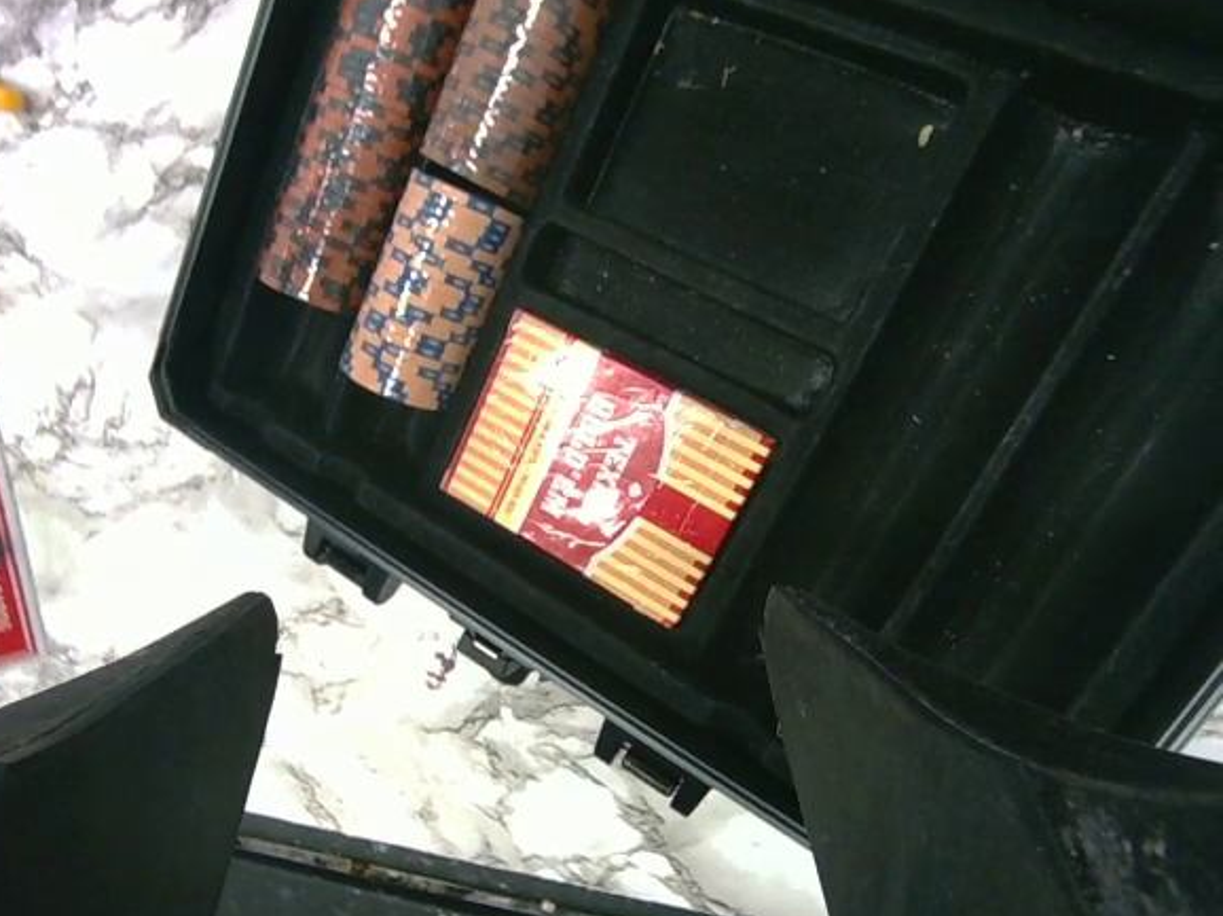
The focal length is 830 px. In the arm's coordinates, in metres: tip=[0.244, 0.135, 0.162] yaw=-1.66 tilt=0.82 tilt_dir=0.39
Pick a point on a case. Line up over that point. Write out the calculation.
Case: pixel (906, 227)
Where the gripper would land: (698, 514)
Offset right in the picture: about 0.053 m
Offset up in the picture: about 0.078 m
Picture right, in the arm's axes = (cos(yaw), sin(yaw)) = (cos(-1.66), sin(-1.66)) = (-0.089, -0.996)
Picture up, in the arm's axes = (-sin(yaw), cos(yaw)) = (0.996, -0.089)
Move = offset right * picture right + offset up * picture up = 0.053 * (-0.089, -0.996) + 0.078 * (0.996, -0.089) = (0.073, -0.060) m
Goal = tip + move = (0.244, 0.135) + (0.073, -0.060) = (0.317, 0.075) m
Length of the move = sqrt(0.073^2 + (-0.060)^2) = 0.094 m
Lined up before moving (within 0.02 m)? 0.094 >= 0.02, so no
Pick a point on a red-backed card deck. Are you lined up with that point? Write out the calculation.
Red-backed card deck: pixel (614, 470)
Where the gripper would land: (698, 514)
Offset right in the picture: about -0.026 m
Offset up in the picture: about 0.012 m
Picture right, in the arm's axes = (cos(yaw), sin(yaw)) = (cos(-1.66), sin(-1.66)) = (-0.089, -0.996)
Picture up, in the arm's axes = (-sin(yaw), cos(yaw)) = (0.996, -0.089)
Move = offset right * picture right + offset up * picture up = -0.026 * (-0.089, -0.996) + 0.012 * (0.996, -0.089) = (0.014, 0.025) m
Goal = tip + move = (0.244, 0.135) + (0.014, 0.025) = (0.258, 0.160) m
Length of the move = sqrt(0.014^2 + 0.025^2) = 0.029 m
Lined up (within 0.02 m)? 0.029 >= 0.02, so no
